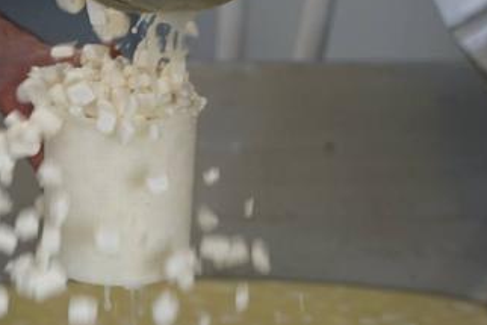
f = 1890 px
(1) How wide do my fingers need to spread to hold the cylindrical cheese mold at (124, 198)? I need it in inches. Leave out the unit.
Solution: 4.7
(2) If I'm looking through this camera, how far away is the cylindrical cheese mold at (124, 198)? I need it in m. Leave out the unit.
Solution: 1.549
